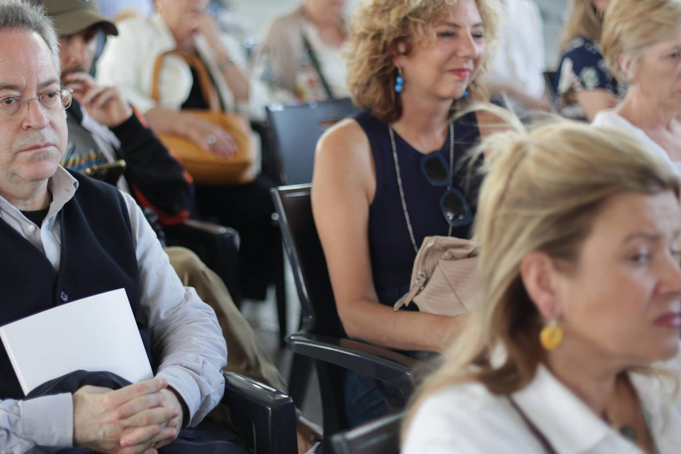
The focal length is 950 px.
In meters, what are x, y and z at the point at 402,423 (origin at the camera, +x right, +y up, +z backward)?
(0.08, -0.24, -1.20)

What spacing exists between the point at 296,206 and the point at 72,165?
0.64 metres

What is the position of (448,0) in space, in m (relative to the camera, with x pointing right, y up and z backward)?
(0.26, 0.55, -2.29)

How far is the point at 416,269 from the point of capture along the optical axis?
2.03 metres

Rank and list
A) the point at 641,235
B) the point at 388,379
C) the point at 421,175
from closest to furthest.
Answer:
1. the point at 641,235
2. the point at 388,379
3. the point at 421,175

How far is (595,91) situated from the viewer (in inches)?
138

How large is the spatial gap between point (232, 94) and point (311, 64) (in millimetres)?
487

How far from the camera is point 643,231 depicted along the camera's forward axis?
1.10 m

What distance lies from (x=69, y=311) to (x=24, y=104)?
40 cm

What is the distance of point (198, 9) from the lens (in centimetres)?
363

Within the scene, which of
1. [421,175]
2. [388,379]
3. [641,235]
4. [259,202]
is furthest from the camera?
[259,202]

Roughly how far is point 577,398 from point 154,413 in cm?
79

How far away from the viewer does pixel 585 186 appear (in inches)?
42.9

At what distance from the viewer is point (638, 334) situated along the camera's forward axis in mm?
1100

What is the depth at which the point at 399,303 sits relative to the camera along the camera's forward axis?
2047 mm

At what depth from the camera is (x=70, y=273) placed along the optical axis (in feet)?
5.59

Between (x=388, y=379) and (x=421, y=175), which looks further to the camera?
(x=421, y=175)

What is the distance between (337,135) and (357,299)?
1.31 feet

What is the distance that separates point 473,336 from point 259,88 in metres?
3.03

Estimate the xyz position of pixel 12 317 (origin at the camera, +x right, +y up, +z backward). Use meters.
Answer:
(-0.56, -0.16, -1.61)

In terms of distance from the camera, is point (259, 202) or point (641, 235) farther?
point (259, 202)

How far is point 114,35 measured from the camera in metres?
2.77
